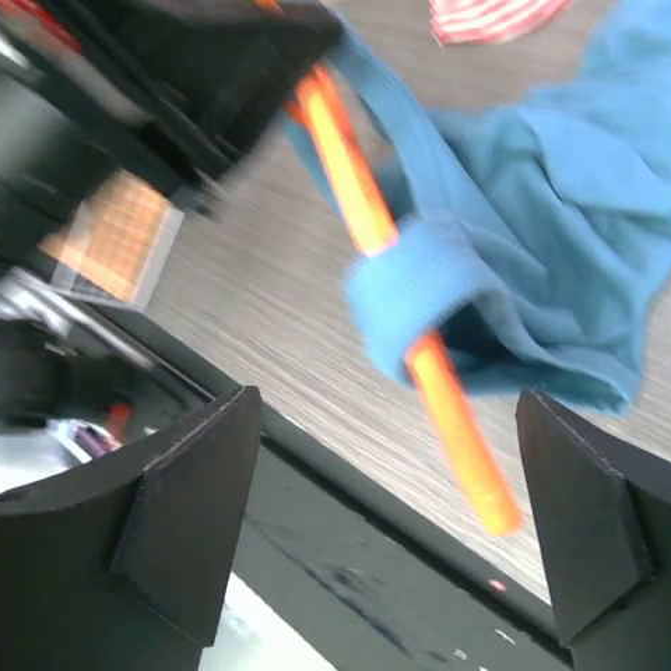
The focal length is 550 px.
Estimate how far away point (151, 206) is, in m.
0.523
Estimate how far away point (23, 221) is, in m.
0.188
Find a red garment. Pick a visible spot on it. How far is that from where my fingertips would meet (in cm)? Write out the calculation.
Where the fingertips would meet: pixel (386, 401), depth ≈ 14.9 cm
Red garment: pixel (482, 21), depth ≈ 39.4 cm
Forward = object depth − fingertip depth = 39.4 − 14.9 = 24.5 cm
Right of the fingertips ≈ 6.6 cm
Down from the fingertips ≈ -24.5 cm
Distance = √(forward² + right² + down²) = √(24.5² + 6.6² + (-24.5)²) = 35.3 cm
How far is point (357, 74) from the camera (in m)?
0.258
